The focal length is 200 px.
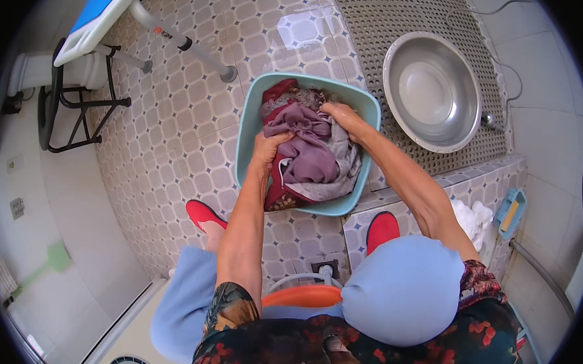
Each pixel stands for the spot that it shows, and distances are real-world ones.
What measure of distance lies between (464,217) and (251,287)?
0.542 metres

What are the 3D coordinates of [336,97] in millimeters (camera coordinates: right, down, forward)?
(109, -206, 455)

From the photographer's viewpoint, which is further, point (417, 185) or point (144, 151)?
point (144, 151)

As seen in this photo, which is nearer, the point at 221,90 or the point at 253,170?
the point at 253,170

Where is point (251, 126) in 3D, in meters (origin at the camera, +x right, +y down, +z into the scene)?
(-0.100, -0.137, 0.482)

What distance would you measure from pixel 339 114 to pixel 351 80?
0.594 feet

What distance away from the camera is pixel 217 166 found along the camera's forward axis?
622 mm

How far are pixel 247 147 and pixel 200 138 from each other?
0.223m

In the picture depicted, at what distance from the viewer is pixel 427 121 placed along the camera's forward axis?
45.2 centimetres

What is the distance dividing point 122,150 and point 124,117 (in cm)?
14.8

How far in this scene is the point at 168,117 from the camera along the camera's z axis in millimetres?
591

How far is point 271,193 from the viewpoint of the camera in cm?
46.4

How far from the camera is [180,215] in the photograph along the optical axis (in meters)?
0.688

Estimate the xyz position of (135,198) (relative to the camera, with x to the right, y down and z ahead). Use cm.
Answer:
(-69.5, 6.5, 70.2)

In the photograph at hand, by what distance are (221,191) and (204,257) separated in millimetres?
256

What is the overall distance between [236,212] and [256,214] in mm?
39

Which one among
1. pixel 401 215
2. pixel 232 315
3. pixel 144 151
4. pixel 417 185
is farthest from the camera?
pixel 144 151

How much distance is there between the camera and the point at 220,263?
31.8cm

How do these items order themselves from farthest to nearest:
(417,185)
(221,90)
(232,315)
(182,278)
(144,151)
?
(144,151)
(221,90)
(182,278)
(417,185)
(232,315)

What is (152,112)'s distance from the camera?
1.940 feet

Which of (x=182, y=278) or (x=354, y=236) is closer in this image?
(x=182, y=278)

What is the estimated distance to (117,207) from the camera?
750 mm

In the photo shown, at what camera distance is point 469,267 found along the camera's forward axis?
0.152m
